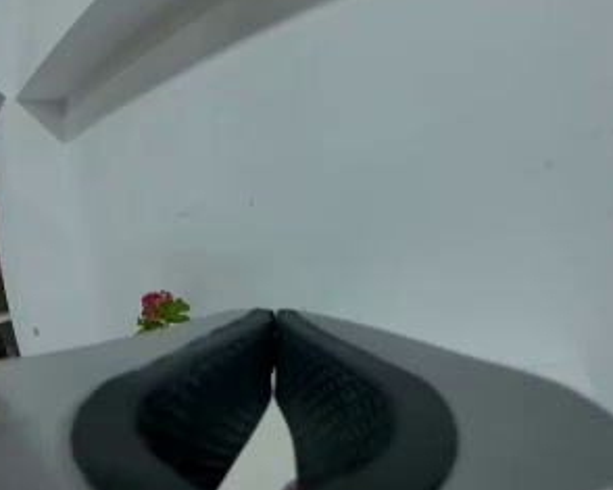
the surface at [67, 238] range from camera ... 87.3 centimetres
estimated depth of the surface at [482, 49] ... 31.6 centimetres
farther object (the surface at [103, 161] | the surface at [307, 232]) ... the surface at [103, 161]
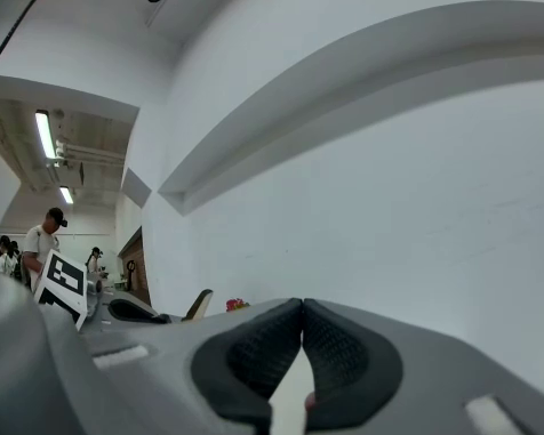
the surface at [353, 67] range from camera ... 33.7 centimetres
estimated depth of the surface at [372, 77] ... 35.7 centimetres
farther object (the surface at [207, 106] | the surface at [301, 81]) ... the surface at [207, 106]
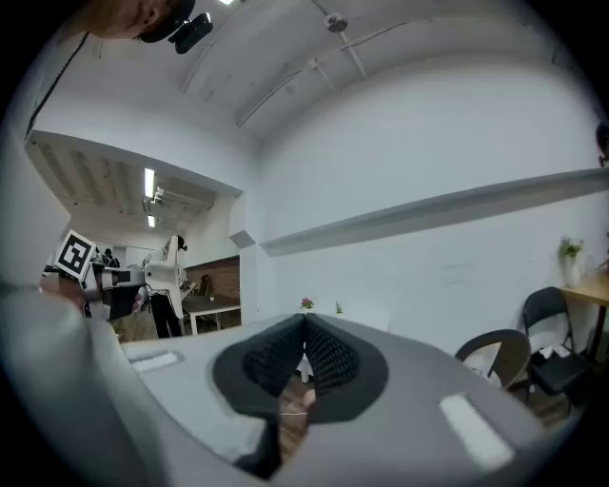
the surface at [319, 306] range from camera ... 121.2 centimetres
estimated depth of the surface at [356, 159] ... 101.5 centimetres
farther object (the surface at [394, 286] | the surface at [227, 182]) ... the surface at [227, 182]
